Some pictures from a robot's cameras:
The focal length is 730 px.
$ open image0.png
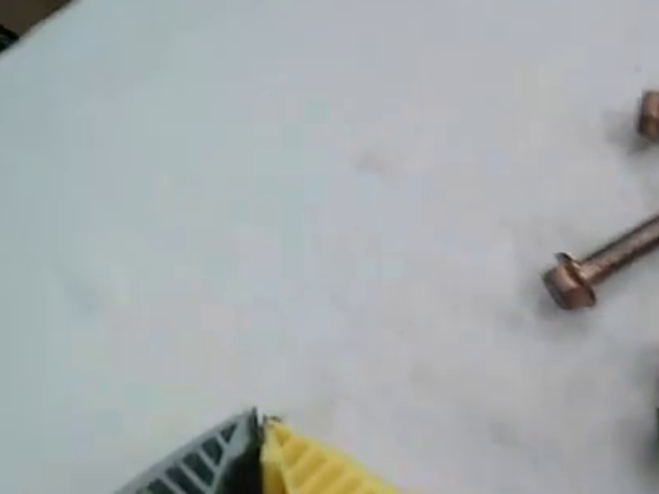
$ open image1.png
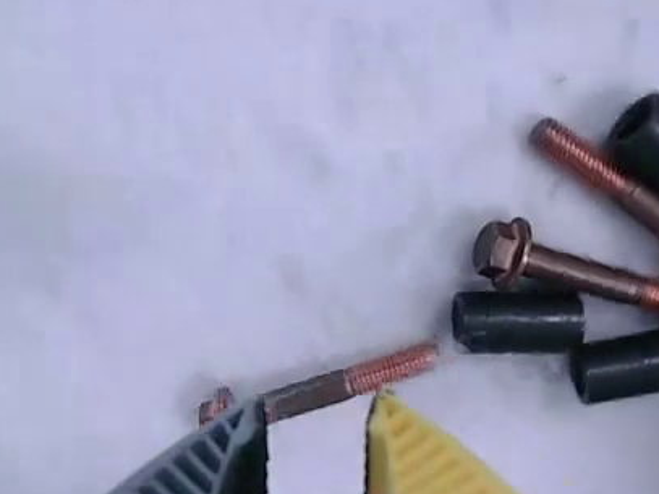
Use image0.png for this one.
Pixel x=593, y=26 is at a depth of 27.7cm.
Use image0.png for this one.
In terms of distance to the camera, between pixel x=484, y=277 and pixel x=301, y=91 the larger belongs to pixel x=301, y=91.
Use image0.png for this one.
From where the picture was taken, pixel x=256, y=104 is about 33.4cm away.
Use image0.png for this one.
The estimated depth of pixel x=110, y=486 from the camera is 28.3cm.
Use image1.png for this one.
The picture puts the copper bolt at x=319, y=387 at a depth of 21.4cm.
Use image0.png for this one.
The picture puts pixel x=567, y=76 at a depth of 27.3cm.
